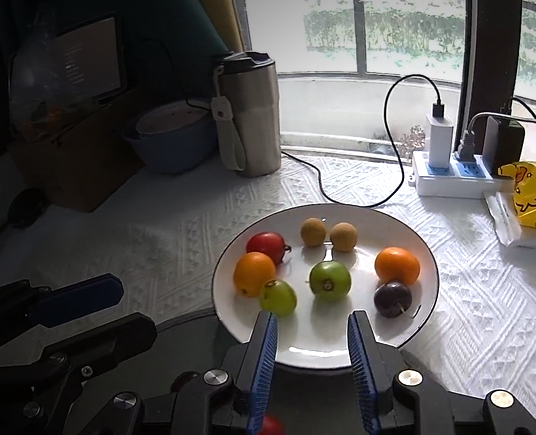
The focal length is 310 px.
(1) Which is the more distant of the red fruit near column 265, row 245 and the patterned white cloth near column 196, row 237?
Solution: patterned white cloth
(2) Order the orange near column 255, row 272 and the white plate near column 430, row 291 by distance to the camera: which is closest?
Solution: white plate
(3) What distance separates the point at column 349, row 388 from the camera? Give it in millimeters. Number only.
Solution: 178
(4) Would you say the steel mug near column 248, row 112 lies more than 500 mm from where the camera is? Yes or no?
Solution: no
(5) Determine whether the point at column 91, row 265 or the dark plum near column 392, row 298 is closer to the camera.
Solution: dark plum near column 392, row 298
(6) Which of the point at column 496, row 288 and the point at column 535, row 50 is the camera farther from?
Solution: point at column 535, row 50
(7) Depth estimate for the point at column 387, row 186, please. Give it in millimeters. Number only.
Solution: 358
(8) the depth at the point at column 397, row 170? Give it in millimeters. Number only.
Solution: 382
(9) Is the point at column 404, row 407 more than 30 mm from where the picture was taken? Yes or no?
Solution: yes
